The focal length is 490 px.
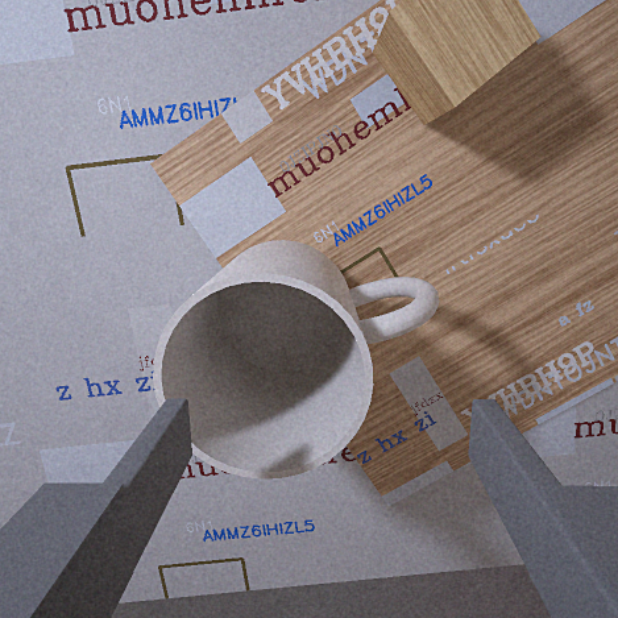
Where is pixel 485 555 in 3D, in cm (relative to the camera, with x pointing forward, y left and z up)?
(32.5, -11.9, -16.6)

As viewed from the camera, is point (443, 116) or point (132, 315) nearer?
point (443, 116)

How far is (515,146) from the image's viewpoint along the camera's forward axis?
26.1 centimetres

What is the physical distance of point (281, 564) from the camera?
32.8cm

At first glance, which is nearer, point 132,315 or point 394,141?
point 394,141

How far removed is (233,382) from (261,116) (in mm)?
140

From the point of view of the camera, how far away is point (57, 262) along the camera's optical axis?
0.281m

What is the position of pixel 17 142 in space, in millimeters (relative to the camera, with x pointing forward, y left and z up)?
(266, 156, 89)

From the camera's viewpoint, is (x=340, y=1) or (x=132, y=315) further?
(x=132, y=315)

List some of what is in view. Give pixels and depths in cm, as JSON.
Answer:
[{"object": "block", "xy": [453, 33], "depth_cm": 19.4}, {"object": "mug", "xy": [278, 359], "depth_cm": 28.7}]

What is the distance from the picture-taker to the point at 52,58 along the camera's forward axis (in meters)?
0.255

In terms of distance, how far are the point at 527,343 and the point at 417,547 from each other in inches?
6.10

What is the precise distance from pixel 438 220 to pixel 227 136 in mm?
123

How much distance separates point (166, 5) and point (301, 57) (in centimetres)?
7.2

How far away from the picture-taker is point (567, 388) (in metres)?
0.293

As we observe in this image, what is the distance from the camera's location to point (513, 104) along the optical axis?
256 mm

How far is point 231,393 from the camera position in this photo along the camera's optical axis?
0.239 metres

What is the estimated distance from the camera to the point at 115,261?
0.280 metres
